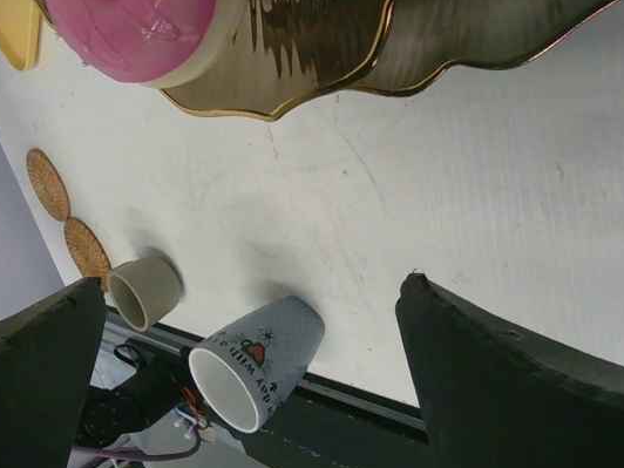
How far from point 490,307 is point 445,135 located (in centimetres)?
9.8

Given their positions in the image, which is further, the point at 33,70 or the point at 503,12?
the point at 33,70

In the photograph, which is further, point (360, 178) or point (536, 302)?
point (360, 178)

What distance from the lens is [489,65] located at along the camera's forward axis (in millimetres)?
195

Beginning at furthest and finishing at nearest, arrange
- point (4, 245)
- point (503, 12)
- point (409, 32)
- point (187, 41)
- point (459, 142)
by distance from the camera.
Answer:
1. point (4, 245)
2. point (459, 142)
3. point (409, 32)
4. point (503, 12)
5. point (187, 41)

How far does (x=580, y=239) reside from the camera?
0.796 ft

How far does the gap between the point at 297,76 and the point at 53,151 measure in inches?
21.11

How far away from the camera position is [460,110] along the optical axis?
25.0 centimetres

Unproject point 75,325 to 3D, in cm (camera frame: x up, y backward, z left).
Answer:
(-2.2, -11.9, 5.8)

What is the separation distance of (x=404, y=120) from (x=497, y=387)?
197mm

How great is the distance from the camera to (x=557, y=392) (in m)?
0.076

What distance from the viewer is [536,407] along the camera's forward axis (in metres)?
0.081

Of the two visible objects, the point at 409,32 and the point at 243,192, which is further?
the point at 243,192

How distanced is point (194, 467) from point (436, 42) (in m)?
0.701

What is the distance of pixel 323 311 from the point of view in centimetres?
38.0

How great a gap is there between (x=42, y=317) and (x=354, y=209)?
23.3cm

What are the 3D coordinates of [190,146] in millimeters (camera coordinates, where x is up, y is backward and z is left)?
(70, -395, 97)

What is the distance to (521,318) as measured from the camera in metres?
0.279

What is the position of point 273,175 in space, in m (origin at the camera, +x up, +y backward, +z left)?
(0.041, -0.349, 0.027)

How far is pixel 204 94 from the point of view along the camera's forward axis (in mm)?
156

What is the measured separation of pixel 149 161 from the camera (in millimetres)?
444

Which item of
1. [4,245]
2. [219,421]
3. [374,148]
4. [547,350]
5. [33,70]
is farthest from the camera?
[4,245]
